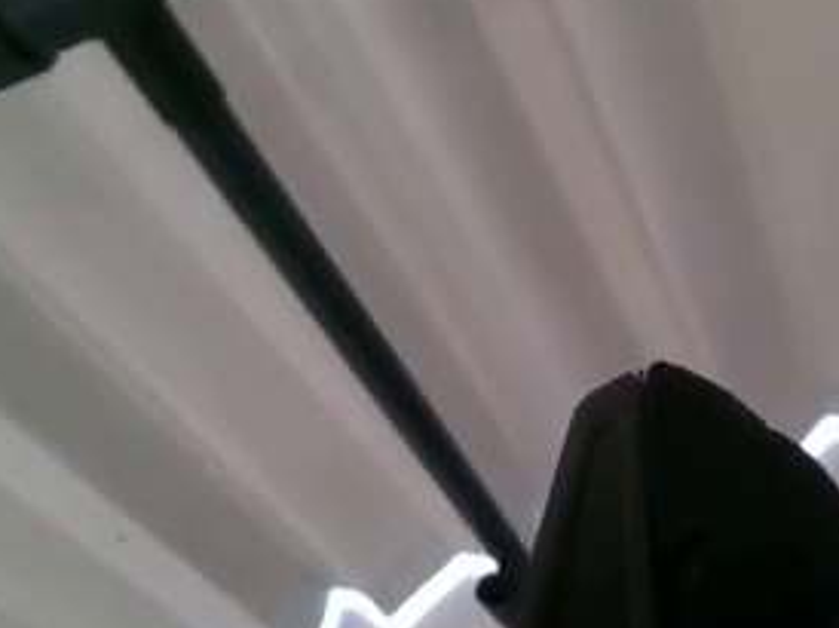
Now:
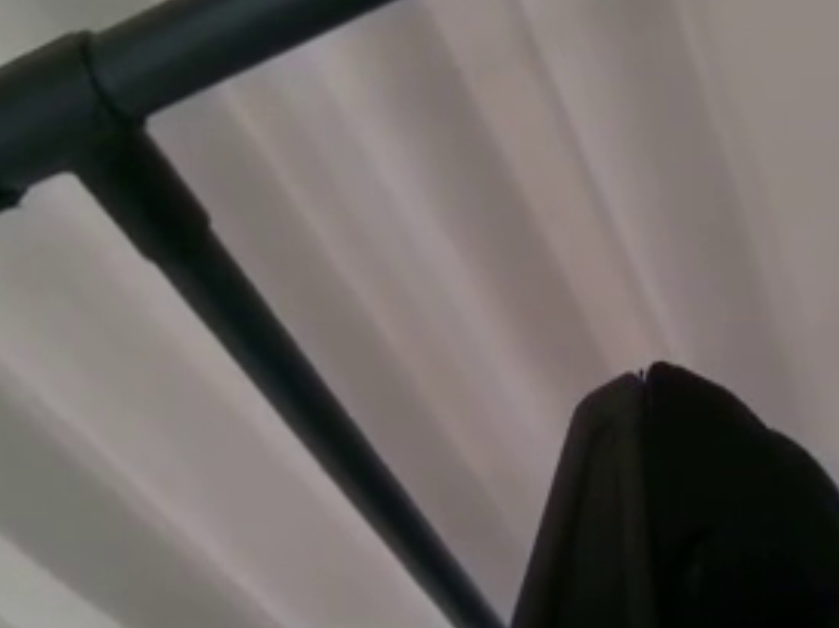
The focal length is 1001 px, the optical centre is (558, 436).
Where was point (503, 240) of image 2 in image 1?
[504, 160]
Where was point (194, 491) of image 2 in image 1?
[204, 405]
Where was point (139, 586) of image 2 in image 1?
[151, 498]
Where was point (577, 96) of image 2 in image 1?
[576, 16]
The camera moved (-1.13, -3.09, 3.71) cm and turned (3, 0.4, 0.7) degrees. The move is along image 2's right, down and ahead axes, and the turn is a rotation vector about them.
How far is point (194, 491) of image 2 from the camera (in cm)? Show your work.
In image 1: (204, 405)
Lens distortion: small
Without the rotation = (204, 405) rotated by (-3, -0.4, -0.7) degrees = (196, 462)
Shift in y = 462 - 491 = -29 px
Pixels from centre = 462 - 436 = 26 px
Depth = (focal length * move down - pixels from centre * move ahead) / shift = (1001 * (-3.09) - 26 * 3.71) / (-29) = (-3093.09 - 96.46) / (-29) = -3189.55 / (-29) = 110.0 cm
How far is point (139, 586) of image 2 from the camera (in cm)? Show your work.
In image 1: (151, 498)
Lens distortion: small
Without the rotation = (151, 498) rotated by (-3, -0.4, -0.7) degrees = (142, 556)
Shift in y = 556 - 586 = -30 px
Pixels from centre = 556 - 436 = 120 px
Depth = (focal length * move down - pixels from centre * move ahead) / shift = (1001 * (-3.09) - 120 * 3.71) / (-30) = (-3093.09 - 445.2) / (-30) = -3538.29 / (-30) = 117.9 cm
